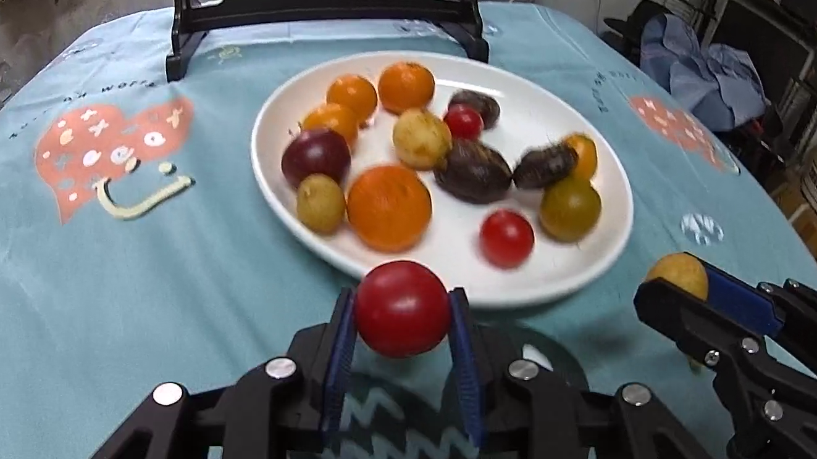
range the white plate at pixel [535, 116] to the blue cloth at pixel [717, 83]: 93 cm
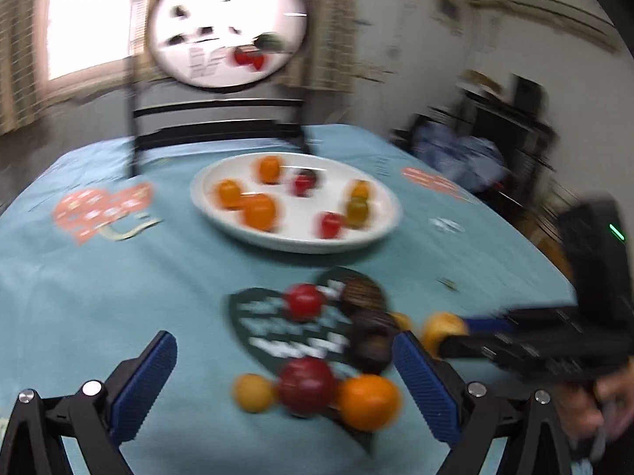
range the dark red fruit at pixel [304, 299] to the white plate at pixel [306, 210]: 17 cm
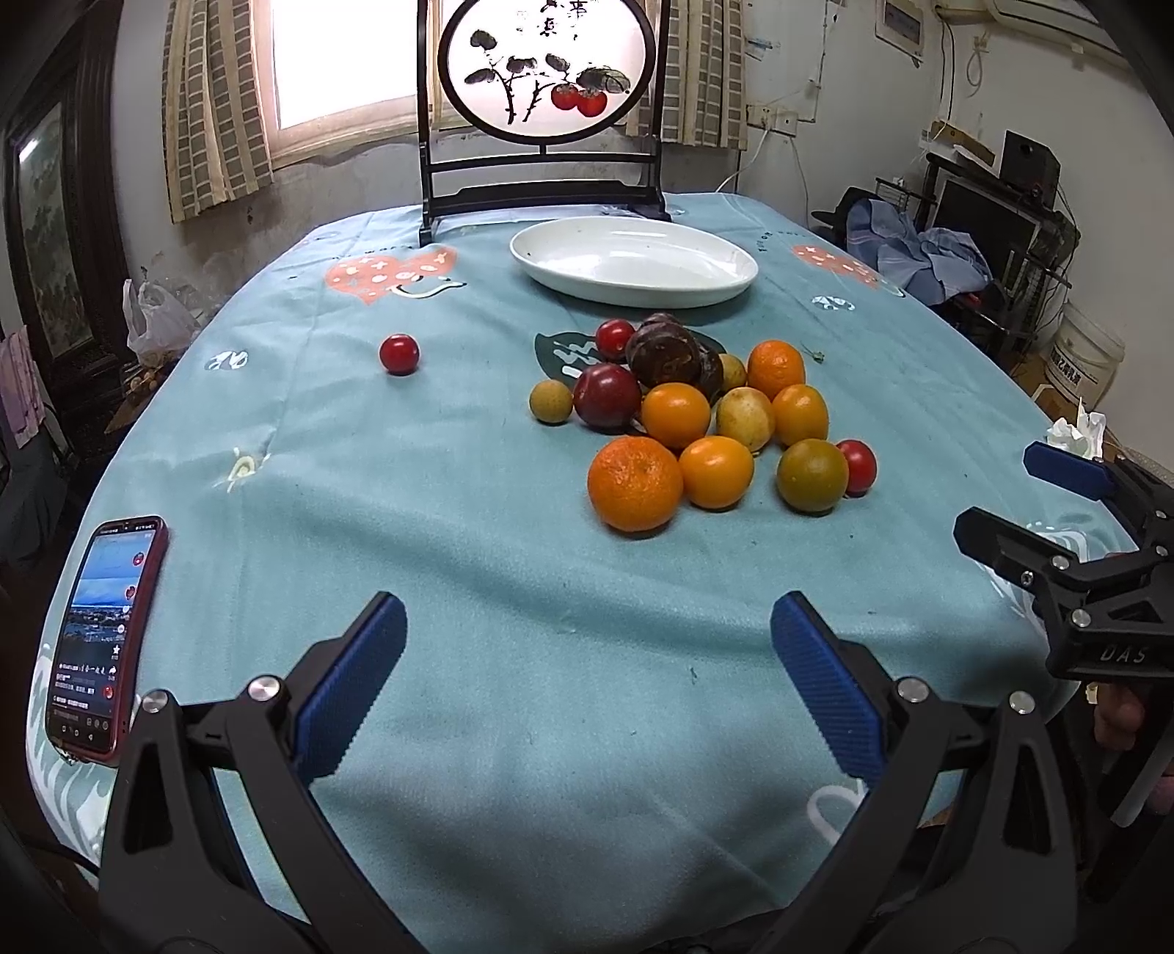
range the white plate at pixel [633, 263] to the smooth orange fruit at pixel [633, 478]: 35 cm
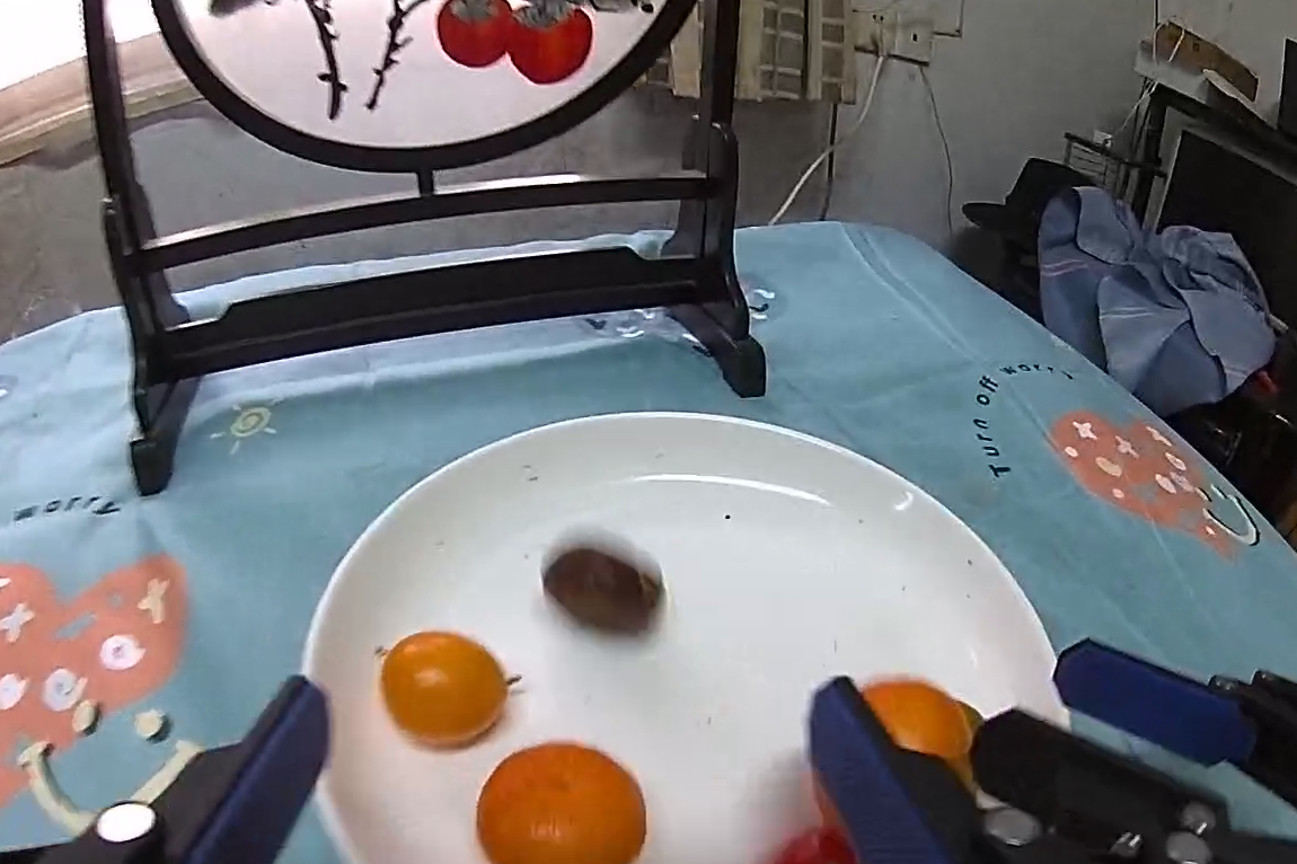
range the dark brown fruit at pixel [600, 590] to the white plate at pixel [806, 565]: 10 cm
